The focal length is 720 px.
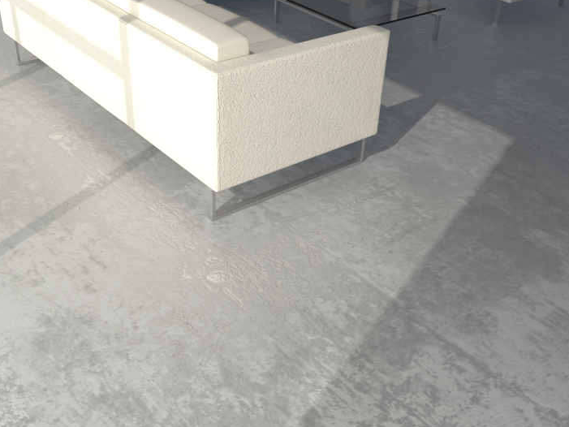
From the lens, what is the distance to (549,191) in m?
2.93

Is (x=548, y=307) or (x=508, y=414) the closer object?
(x=508, y=414)

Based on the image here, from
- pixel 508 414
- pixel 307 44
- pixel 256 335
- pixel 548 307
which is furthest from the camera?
pixel 307 44

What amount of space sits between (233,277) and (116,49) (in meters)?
1.03

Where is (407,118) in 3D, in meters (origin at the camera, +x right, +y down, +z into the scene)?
(0.59, -0.46, 3.44)

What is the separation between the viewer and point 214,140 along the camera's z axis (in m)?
2.40

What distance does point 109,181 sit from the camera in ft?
9.31

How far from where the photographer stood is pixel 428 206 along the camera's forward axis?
9.15 ft

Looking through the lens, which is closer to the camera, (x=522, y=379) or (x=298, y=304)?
(x=522, y=379)

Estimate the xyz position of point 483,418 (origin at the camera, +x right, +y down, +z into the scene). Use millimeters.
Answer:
(534, 551, 1914)

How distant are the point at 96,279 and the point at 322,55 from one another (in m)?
1.09

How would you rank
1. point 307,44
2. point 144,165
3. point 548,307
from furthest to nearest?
point 144,165, point 307,44, point 548,307

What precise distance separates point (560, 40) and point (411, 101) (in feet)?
4.93

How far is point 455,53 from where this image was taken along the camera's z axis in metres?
4.21

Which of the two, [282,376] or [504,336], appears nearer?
[282,376]

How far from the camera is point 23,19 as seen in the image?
3.41 m

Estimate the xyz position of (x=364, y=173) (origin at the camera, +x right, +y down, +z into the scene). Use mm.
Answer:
(331, -167, 2983)

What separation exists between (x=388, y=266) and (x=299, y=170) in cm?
69

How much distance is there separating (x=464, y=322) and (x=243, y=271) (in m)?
0.73

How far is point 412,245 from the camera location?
257 centimetres

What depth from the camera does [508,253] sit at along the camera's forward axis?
2551mm

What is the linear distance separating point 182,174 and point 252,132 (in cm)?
53

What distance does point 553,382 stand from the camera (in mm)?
2035
